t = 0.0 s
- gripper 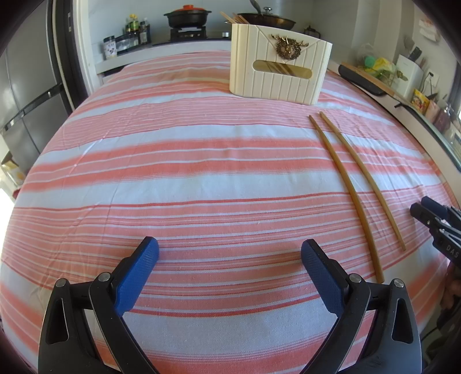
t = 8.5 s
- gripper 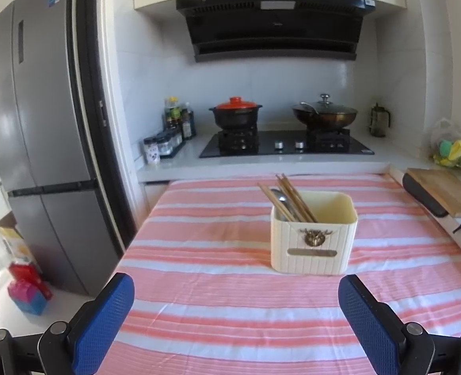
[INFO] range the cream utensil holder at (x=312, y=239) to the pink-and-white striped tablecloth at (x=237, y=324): 19.9 cm
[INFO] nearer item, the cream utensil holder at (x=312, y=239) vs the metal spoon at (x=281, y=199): the cream utensil holder
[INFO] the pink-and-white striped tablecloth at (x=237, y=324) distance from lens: 36.1 cm
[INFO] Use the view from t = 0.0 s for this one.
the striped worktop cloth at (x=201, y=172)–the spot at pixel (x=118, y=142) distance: 12.1 cm
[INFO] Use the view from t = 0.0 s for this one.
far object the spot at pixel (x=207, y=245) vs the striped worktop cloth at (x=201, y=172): the striped worktop cloth at (x=201, y=172)
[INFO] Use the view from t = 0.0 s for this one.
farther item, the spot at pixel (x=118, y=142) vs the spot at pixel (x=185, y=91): the spot at pixel (x=185, y=91)
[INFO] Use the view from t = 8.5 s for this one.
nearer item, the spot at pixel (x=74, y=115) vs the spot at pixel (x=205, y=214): the spot at pixel (x=205, y=214)
